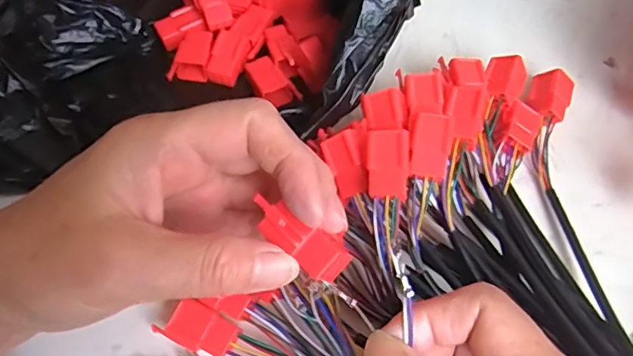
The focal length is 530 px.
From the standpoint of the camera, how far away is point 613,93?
33.6 centimetres

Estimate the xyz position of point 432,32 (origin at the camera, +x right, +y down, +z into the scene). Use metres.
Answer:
(0.079, -0.100, 0.360)

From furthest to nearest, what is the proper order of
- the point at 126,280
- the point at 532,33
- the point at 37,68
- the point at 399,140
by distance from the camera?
the point at 532,33 → the point at 37,68 → the point at 399,140 → the point at 126,280

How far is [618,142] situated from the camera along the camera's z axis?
316 millimetres

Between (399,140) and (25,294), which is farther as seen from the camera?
(399,140)

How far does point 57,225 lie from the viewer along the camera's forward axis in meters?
0.16

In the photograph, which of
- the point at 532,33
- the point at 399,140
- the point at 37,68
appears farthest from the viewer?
the point at 532,33

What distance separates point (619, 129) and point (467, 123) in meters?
0.12

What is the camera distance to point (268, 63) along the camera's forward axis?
325mm

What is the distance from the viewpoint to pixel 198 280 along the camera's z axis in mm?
169

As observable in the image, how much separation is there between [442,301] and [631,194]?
7.04 inches

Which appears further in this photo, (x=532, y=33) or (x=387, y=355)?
(x=532, y=33)

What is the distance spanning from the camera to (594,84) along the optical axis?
33.8 centimetres

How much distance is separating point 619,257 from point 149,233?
24.0cm

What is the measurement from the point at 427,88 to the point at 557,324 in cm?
13.0

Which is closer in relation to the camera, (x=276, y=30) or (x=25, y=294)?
(x=25, y=294)

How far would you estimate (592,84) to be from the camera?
1.108ft

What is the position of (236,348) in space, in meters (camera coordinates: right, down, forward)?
(-0.038, 0.081, 0.250)

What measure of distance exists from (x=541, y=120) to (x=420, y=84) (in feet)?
0.27

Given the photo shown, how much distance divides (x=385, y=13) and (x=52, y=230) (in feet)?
0.59

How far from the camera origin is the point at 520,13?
37.2 cm

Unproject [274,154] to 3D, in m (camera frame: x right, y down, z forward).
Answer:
(-0.014, -0.008, 0.177)

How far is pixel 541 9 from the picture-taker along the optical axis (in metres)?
0.37
